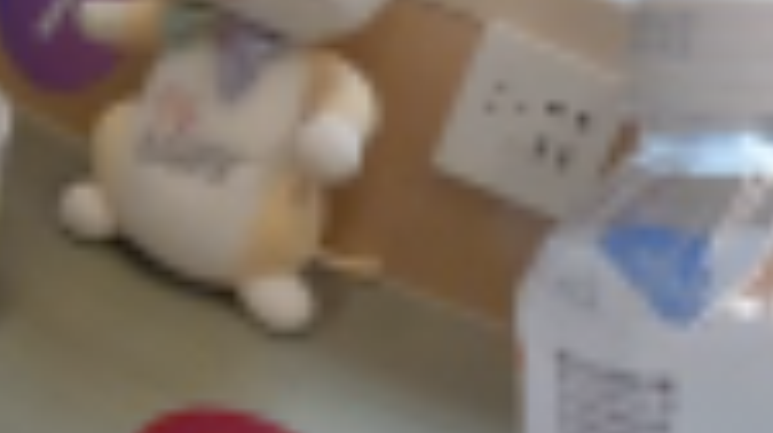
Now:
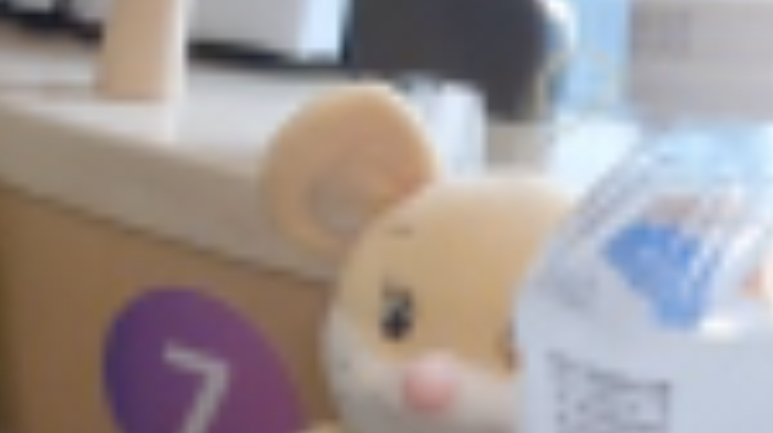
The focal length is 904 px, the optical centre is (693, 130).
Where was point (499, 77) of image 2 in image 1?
out of view
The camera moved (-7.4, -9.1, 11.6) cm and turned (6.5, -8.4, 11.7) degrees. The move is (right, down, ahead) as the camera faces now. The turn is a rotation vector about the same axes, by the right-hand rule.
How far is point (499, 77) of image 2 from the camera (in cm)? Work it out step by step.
In image 1: out of view, so can't triangulate
Depth by eye ≈ 42.4 cm
